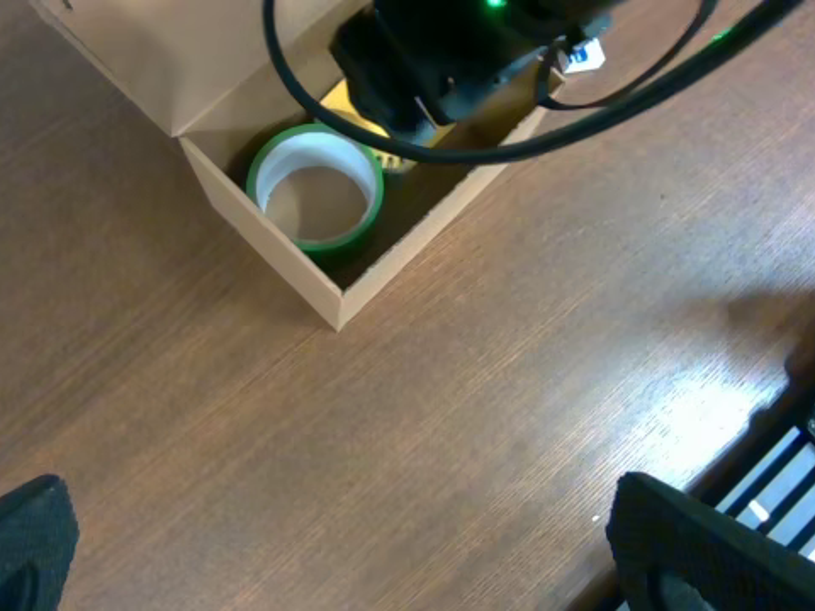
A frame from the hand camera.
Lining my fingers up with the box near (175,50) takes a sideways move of 10.6 centimetres left.
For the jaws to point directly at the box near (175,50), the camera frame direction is up.
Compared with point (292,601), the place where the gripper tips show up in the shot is higher.
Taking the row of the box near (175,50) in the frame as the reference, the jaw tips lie below it.
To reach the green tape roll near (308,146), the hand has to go left.
